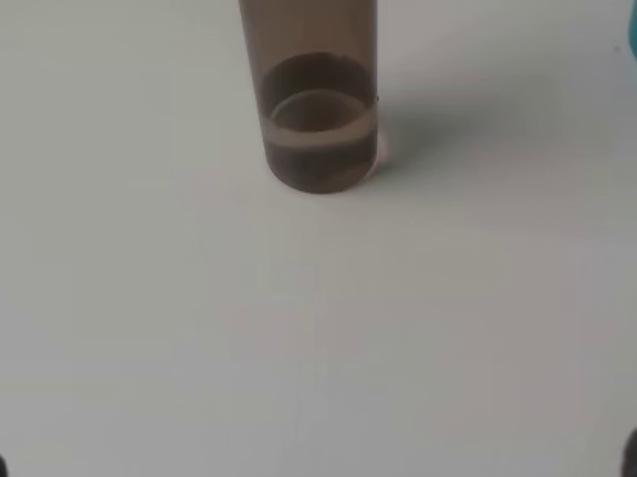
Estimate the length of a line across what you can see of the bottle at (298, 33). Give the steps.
True size ≈ 6.0 cm
Endpoints: (245, 33), (376, 33)
Apparent size = 376 − 245 = 131 px
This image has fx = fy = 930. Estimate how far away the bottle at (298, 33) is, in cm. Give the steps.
Depth = focal length × true size / apparent size = 930 × 6.0 / 131 = 42.6 cm
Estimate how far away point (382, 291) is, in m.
0.436
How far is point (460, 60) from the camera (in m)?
0.535
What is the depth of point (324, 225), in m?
0.464
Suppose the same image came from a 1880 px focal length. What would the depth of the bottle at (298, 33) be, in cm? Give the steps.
Depth = focal length × true size / apparent size = 1880 × 6.0 / 131 = 86.1 cm
